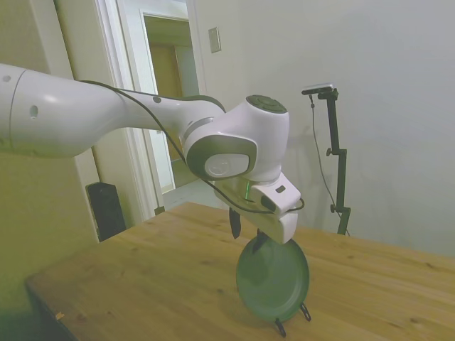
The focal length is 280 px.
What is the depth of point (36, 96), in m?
0.320
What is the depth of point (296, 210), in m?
0.513
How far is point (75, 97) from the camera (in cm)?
34.5
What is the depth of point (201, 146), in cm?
41.3
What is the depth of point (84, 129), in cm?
35.8
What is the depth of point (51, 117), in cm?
32.6
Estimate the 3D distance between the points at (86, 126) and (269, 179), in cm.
29.4
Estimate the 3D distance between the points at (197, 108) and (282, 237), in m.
0.279
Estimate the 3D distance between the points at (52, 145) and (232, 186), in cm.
32.8
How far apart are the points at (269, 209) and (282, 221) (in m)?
0.032
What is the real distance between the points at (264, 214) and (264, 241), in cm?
9.6
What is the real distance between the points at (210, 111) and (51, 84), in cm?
22.5
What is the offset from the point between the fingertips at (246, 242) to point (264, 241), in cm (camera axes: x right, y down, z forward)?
3.5, -1.4, -4.7
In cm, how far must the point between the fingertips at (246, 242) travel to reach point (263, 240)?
7.2
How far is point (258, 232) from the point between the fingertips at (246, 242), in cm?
8.1
